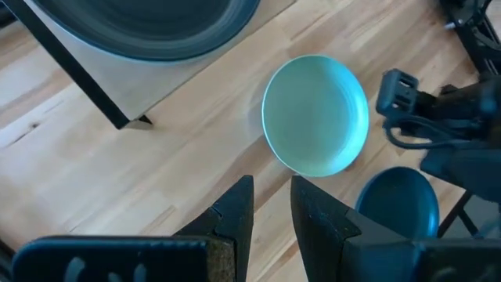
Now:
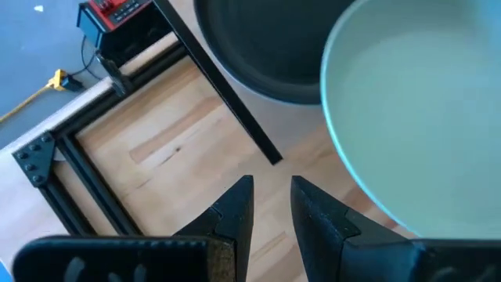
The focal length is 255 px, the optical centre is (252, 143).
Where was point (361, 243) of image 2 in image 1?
on the gripper
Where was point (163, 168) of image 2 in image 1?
[14, 150]
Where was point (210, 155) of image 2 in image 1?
[79, 131]
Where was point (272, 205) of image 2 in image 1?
[157, 179]
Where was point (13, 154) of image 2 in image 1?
out of view
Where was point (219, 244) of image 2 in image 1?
on the gripper
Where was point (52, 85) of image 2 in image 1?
out of view
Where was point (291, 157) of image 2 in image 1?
[175, 128]
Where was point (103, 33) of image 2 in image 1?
out of view
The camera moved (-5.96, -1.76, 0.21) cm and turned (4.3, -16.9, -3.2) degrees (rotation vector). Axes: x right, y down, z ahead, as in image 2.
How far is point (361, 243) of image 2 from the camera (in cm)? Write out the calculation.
In image 1: it moves with the camera, so can't triangulate
Depth by eye ≈ 5.5 cm
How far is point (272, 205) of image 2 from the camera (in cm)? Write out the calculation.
In image 1: (157, 179)
Lens distortion: small
Without the rotation = (157, 179) rotated by (-4.3, 16.9, 3.2) degrees = (233, 193)
Shift in x = 233 − 272 = -39 px
Pixels from centre = 233 − 252 = -19 px
Depth = (focal length × move right − pixels from centre × move ahead) ÷ shift = (255 × (-5.96) − (-19) × 0.21) ÷ (-39) = (-1519.8 − (-3.99)) ÷ (-39) = -1515.81 ÷ (-39) = 38.9 cm
